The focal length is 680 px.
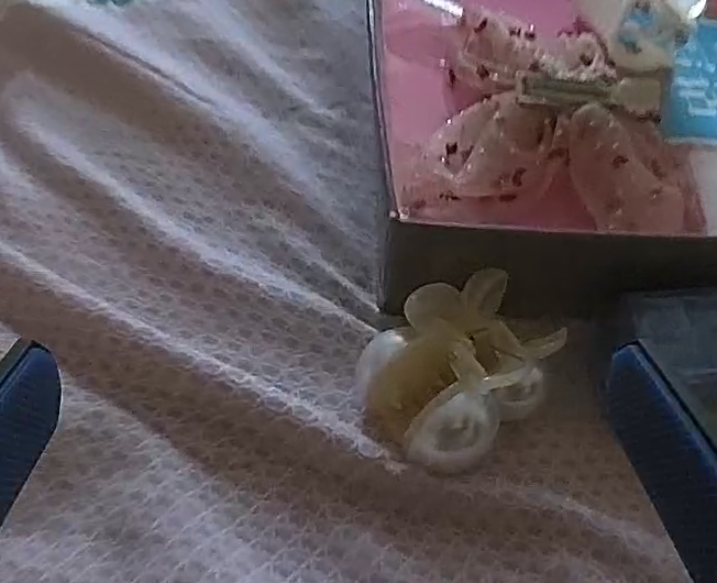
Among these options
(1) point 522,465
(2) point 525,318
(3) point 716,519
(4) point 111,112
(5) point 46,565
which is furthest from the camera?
(4) point 111,112

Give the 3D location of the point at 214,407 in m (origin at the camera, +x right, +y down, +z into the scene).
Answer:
(-0.032, 0.027, 0.149)

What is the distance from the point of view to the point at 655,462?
0.312 feet

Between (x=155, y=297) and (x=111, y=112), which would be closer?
(x=155, y=297)

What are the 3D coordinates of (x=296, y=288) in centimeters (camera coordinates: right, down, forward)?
(-1.6, -0.1, 17.5)

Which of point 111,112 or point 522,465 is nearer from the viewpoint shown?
point 522,465

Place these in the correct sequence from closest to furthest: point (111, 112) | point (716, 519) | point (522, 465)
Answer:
point (716, 519), point (522, 465), point (111, 112)

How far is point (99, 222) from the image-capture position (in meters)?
0.179

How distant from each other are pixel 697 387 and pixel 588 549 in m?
0.047

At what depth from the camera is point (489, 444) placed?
15.0 cm

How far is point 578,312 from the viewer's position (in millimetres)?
176

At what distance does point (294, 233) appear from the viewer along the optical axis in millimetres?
185

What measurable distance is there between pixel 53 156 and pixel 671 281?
18.1 cm

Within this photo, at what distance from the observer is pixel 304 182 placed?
7.68 inches

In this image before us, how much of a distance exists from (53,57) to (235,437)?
157 millimetres

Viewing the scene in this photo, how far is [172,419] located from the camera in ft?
0.484

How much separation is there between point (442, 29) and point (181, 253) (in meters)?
0.138

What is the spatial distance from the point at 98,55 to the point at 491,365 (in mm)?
164

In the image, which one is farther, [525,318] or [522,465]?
[525,318]

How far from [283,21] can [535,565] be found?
0.654ft

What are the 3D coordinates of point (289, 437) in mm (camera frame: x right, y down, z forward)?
(-15, 32, 147)

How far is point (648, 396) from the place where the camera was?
3.89 inches

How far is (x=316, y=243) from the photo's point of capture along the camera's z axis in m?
0.185
